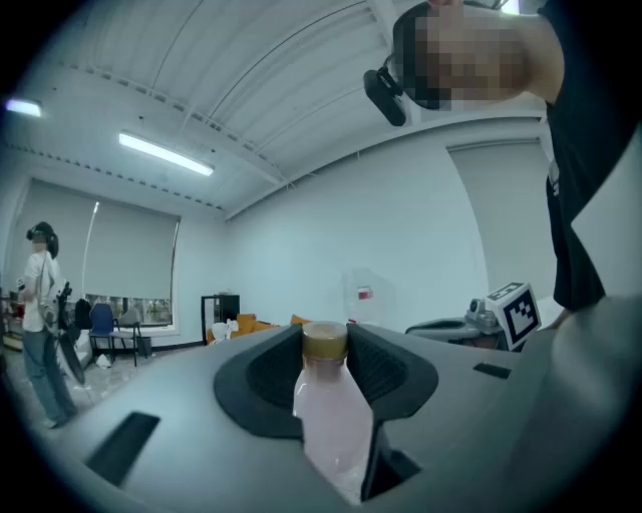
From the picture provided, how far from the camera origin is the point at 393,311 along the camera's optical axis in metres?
1.306

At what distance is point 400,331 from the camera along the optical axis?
1233mm

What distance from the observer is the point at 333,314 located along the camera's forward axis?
1.629 meters

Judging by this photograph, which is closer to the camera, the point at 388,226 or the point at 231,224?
the point at 388,226

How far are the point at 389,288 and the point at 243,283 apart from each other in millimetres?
2535

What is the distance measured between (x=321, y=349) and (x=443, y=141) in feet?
7.261

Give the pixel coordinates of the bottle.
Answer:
(331, 411)

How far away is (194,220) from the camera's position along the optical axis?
267.1 centimetres

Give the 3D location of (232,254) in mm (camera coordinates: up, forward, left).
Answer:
(-59, 3033, 1987)

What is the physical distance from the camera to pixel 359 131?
1.537 metres

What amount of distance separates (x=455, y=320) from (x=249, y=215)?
333.5 centimetres

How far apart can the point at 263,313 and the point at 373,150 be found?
2.862 metres

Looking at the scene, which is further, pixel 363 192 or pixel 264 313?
pixel 264 313

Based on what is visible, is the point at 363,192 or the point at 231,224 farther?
the point at 231,224

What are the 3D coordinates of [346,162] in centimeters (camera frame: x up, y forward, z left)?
(121.4, 184.8, -32.7)

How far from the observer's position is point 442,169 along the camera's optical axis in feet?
3.942

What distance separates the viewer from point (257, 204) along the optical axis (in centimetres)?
281.5

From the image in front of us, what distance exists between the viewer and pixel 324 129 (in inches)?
59.50
